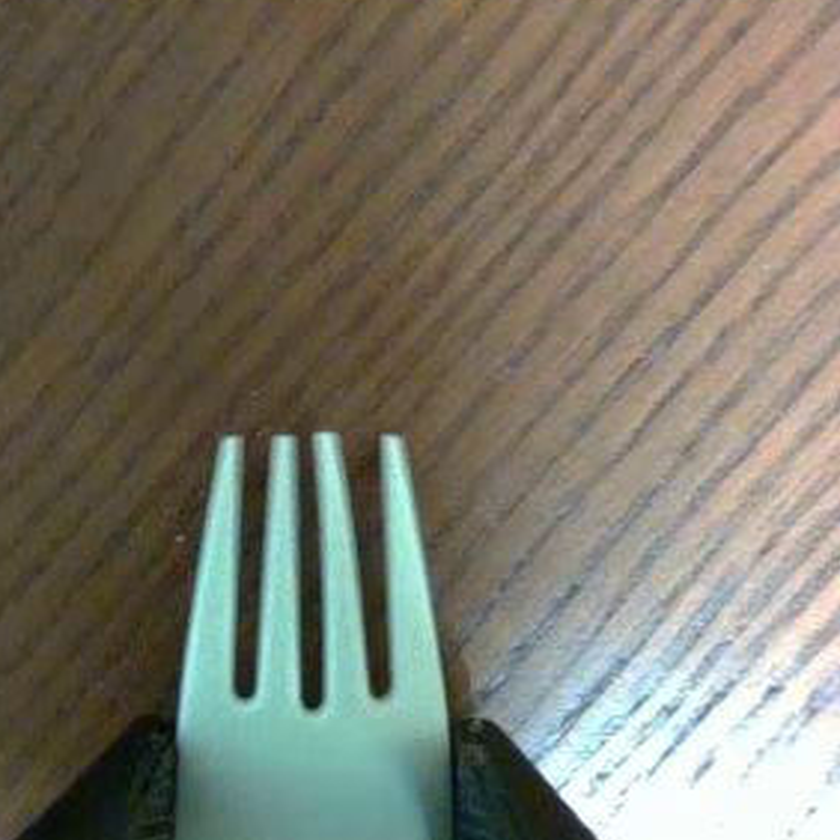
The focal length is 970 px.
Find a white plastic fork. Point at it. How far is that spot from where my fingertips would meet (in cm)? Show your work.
Where the fingertips would meet: at (308, 795), depth: about 9.5 cm
White plastic fork: at (314, 784), depth: about 8.9 cm
Forward = object depth - fingertip depth = 8.9 - 9.5 = -0.6 cm
Right of the fingertips: about 0.1 cm
Down from the fingertips: about -0.3 cm
Straight-line distance = sqrt(forward^2 + right^2 + down^2) = sqrt((-0.6)^2 + 0.1^2 + (-0.3)^2) = 0.7 cm
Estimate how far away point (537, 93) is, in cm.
8.7
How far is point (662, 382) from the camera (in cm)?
9.1
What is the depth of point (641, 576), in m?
0.093
